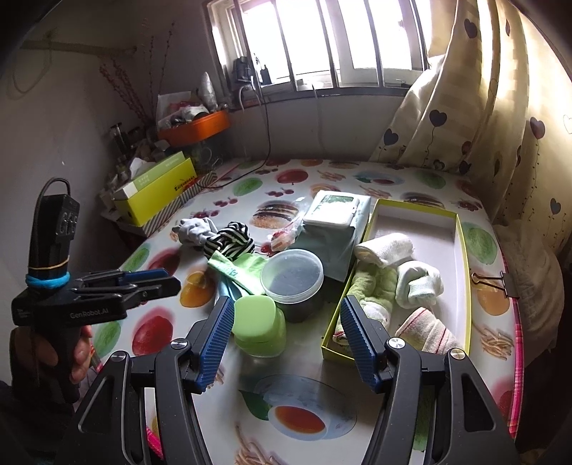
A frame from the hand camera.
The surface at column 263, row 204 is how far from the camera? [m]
0.485 meters
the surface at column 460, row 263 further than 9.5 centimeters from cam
yes
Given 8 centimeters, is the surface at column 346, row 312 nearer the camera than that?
no
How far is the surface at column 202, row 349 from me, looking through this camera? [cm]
7.4 centimeters
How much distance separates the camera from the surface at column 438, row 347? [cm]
14.5 centimeters
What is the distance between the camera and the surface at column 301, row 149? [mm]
703 millimeters
